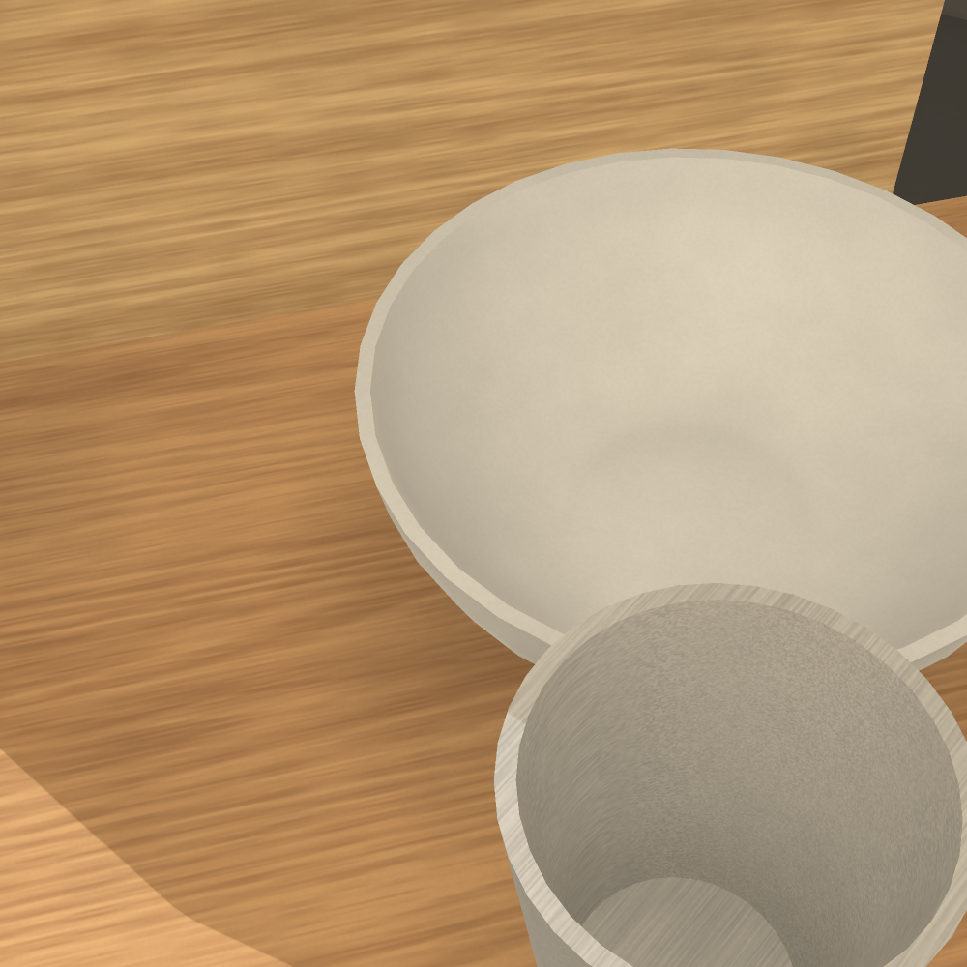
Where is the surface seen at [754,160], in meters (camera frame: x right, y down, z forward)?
(0.060, -0.071, 0.334)

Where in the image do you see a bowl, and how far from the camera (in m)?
(679, 396), 0.349 m

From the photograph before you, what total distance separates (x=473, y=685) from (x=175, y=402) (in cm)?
10.4

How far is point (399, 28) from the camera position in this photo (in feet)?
2.260

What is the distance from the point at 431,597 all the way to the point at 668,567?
0.050 m

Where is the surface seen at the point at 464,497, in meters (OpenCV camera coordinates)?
(-0.004, 0.003, 0.318)

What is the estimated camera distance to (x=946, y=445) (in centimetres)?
32.0

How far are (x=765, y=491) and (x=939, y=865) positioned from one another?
0.136m

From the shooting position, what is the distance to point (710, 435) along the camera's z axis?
34.2 cm

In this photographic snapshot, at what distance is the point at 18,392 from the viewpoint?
1.169ft

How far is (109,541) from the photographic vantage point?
12.95 inches

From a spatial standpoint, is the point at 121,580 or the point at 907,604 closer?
the point at 907,604

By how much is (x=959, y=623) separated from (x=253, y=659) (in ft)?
0.455

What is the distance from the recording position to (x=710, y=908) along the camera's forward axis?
272 mm

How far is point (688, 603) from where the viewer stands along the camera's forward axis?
0.736 ft

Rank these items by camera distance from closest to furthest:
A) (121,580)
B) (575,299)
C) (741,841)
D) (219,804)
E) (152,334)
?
(741,841)
(219,804)
(121,580)
(575,299)
(152,334)

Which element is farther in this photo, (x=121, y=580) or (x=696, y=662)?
(x=121, y=580)

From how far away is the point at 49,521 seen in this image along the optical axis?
1.090ft
